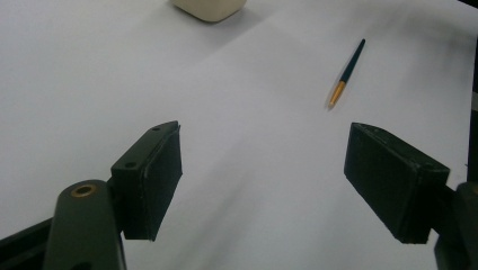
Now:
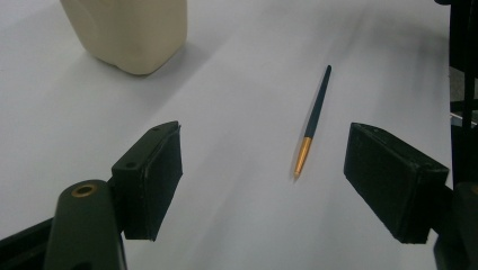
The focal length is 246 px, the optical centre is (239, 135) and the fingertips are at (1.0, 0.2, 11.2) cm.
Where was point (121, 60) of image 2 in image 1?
[195, 5]
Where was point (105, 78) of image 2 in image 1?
[180, 21]
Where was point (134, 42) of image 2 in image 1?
out of view
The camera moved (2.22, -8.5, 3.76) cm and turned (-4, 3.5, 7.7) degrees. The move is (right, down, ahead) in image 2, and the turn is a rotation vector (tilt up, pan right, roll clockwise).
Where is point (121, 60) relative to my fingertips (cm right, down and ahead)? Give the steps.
In image 1: (195, 5)
Lens distortion: small
With the camera's turn undone = (195, 5) rotated by (4, -3.5, -7.7) degrees = (158, -11)
Shift in y = -11 - 60 = -71 px
Pixels from centre = -11 - 135 = -146 px
Depth = (focal length * move down - pixels from centre * move ahead) / shift = (246 * (-8.5) - (-146) * 3.76) / (-71) = (-2091 - (-548.96)) / (-71) = -1542.04 / (-71) = 21.7 cm
Right of the camera = (x - centre x) * depth / focal length = (121 - 239) * 21.7 / 246 = -10.4 cm
Down from the camera = (y - centre y) * depth / focal length = (60 - 135) * 21.7 / 246 = -6.6 cm
From the fingertips = (right, down, depth) - fingertips = (-10.4, -6.6, 21.7) - (1.0, 0.2, 11.2) = (-11.4, -6.8, 10.5) cm
Between the fingers? no
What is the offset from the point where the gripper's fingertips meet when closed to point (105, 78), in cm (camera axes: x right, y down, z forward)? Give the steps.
In image 1: (180, 21)
Lens distortion: small
With the camera's turn undone = (180, 21) rotated by (4, -3.5, -7.7) degrees = (145, 8)
Shift in y = 8 - 78 = -70 px
Pixels from centre = 8 - 135 = -127 px
Depth = (focal length * move down - pixels from centre * move ahead) / shift = (246 * (-8.5) - (-127) * 3.76) / (-70) = (-2091 - (-477.52)) / (-70) = -1613.48 / (-70) = 23.0 cm
Right of the camera = (x - centre x) * depth / focal length = (105 - 239) * 23.0 / 246 = -12.5 cm
Down from the camera = (y - centre y) * depth / focal length = (78 - 135) * 23.0 / 246 = -5.3 cm
From the fingertips = (right, down, depth) - fingertips = (-12.5, -5.3, 23.0) - (1.0, 0.2, 11.2) = (-13.5, -5.5, 11.8) cm
Between the fingers? no
